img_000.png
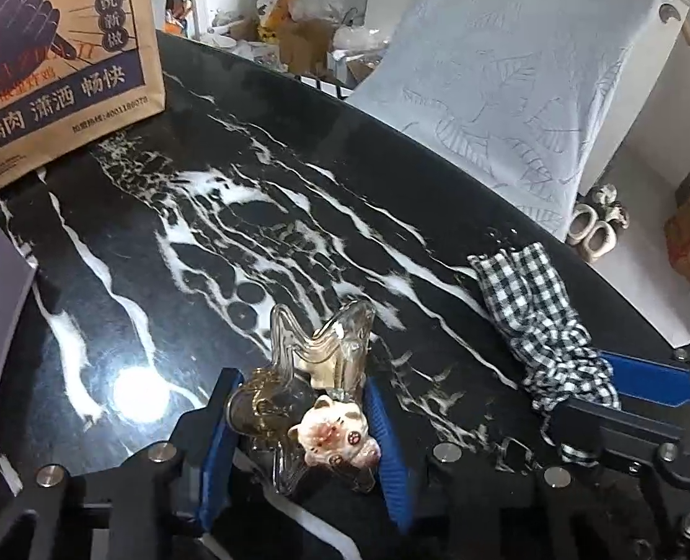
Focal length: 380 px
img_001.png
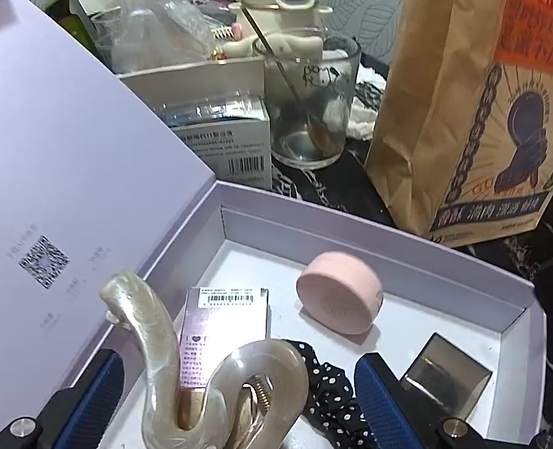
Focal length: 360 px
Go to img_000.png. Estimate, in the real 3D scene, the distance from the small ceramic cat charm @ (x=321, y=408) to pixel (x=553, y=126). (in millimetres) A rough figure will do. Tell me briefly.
About 643mm apart.
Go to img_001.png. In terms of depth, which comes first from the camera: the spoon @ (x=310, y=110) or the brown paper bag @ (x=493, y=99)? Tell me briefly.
I'd say the brown paper bag.
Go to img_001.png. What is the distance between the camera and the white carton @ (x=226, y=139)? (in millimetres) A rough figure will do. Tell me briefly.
The white carton @ (x=226, y=139) sits about 258mm away.
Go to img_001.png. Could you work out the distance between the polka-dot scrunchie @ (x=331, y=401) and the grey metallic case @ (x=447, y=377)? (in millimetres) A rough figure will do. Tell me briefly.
About 63mm.
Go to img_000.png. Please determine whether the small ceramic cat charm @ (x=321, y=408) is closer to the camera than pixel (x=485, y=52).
Yes.
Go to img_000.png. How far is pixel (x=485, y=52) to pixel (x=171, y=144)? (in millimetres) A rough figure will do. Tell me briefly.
approx 575mm
